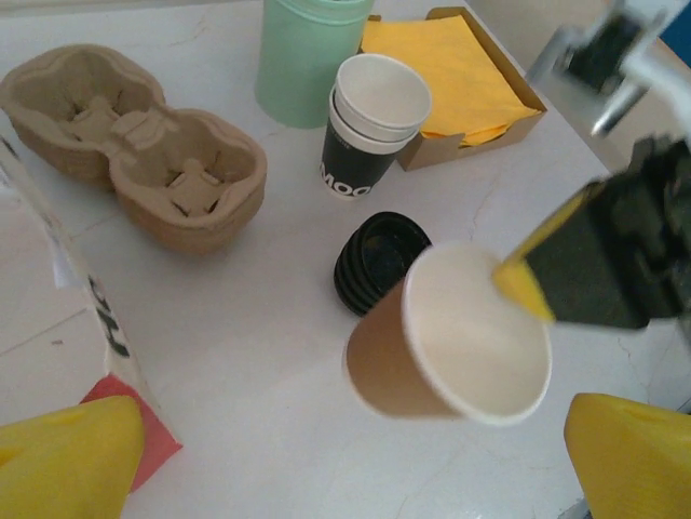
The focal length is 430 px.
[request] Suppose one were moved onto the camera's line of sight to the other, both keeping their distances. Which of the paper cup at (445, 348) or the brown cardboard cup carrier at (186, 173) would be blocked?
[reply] The brown cardboard cup carrier.
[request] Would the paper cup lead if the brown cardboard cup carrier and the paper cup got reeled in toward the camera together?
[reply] Yes.
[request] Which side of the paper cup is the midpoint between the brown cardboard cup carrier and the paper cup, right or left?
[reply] Left.
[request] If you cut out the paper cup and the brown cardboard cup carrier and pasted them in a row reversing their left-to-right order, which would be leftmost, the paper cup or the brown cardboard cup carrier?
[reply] The paper cup.
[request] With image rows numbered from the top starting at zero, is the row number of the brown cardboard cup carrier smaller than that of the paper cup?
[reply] Yes.
